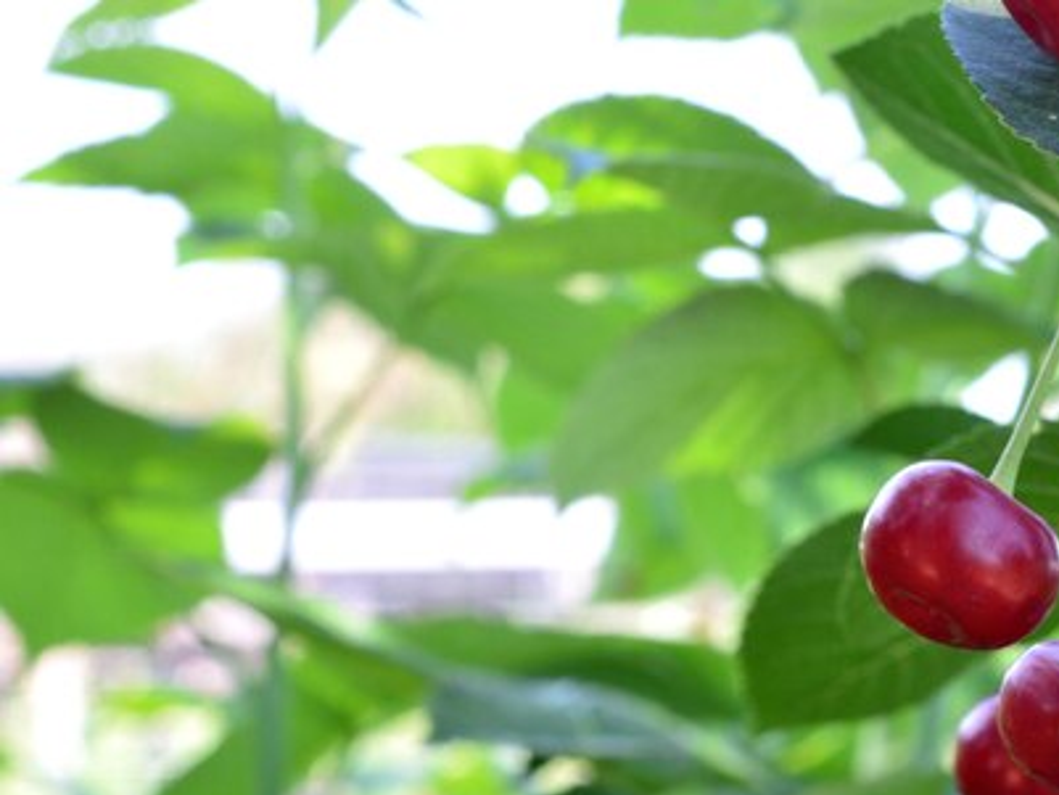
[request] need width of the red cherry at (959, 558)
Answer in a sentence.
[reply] To grasp the red cherry at (959, 558), the gripper must open about 19 mm.
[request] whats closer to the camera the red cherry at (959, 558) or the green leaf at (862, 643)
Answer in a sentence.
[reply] Between the red cherry at (959, 558) and the green leaf at (862, 643), the one closer to the camera is the red cherry.
